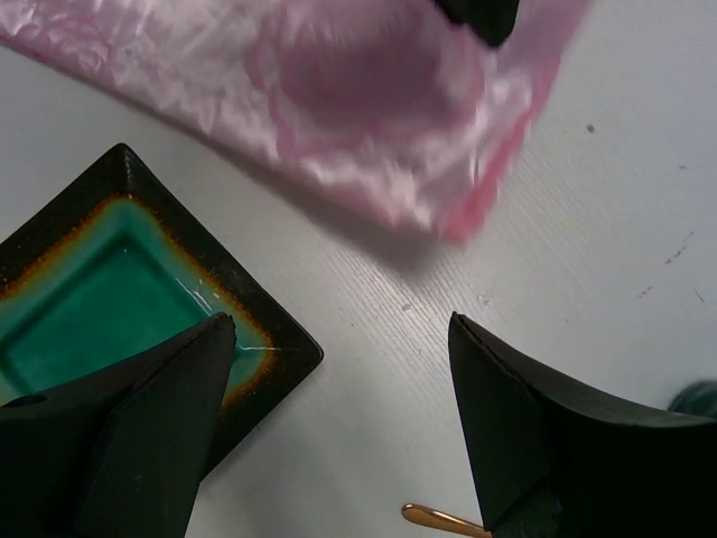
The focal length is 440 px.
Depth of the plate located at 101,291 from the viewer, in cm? Approximately 29.8 centimetres.
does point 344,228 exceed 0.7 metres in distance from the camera no
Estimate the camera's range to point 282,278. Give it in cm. It's 30.1 centimetres away.
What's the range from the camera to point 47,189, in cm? 31.8 centimetres from the camera.
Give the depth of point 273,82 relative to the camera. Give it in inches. Close to 12.9 inches.
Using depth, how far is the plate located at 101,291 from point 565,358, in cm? Approximately 31.9 centimetres.
